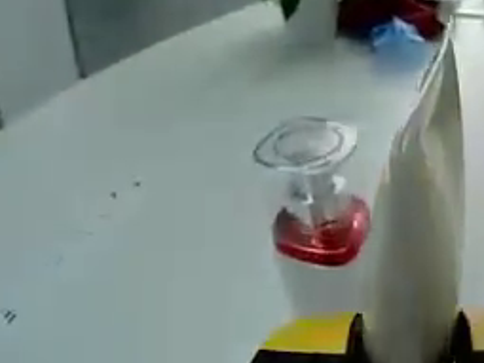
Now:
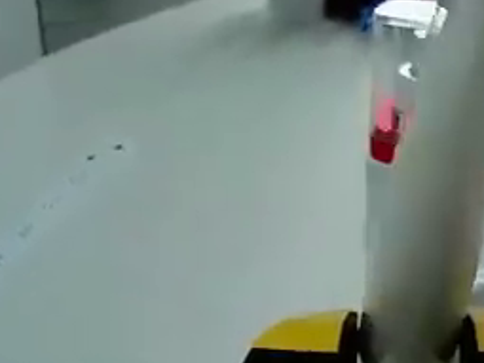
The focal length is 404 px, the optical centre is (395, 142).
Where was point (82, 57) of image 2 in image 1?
[107, 85]
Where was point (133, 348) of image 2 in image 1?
[139, 362]
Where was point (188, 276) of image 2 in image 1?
[185, 304]
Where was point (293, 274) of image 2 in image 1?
[268, 306]
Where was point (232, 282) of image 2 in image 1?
[219, 311]
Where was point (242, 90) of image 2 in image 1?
[248, 122]
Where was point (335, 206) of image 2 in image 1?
hidden
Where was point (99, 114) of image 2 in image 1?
[120, 149]
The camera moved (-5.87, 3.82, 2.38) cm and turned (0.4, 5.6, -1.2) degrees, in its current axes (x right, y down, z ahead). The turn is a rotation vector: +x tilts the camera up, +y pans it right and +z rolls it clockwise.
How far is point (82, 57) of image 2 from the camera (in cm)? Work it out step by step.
In image 1: (107, 85)
Lens distortion: too large to triangulate
Depth ≈ 63.3 cm
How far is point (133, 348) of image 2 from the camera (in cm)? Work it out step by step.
In image 1: (139, 362)
Lens distortion: too large to triangulate
Depth ≈ 16.3 cm
